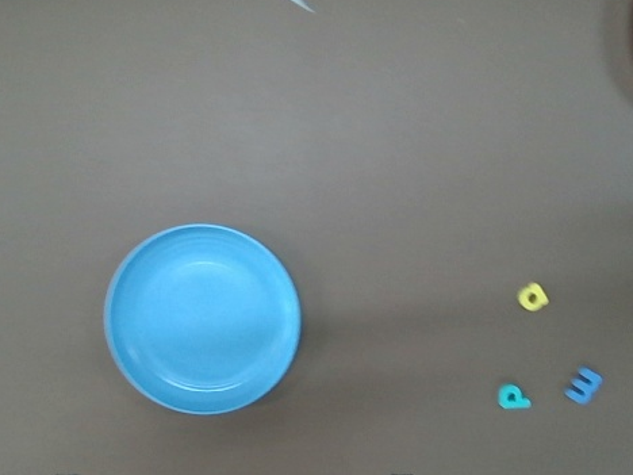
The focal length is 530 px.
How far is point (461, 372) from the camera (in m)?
0.564
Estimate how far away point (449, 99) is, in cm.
52.7
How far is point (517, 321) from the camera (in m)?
0.556
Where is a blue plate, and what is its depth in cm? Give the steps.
Pixel: (203, 309)
Opposite edges: (104, 319), (299, 319)
Apparent span = 299 - 104 = 195 px
Real span ≈ 19.7 cm
Distance from the camera = focal length * real span / apparent span = 530 * 19.7 / 195 = 53.5 cm
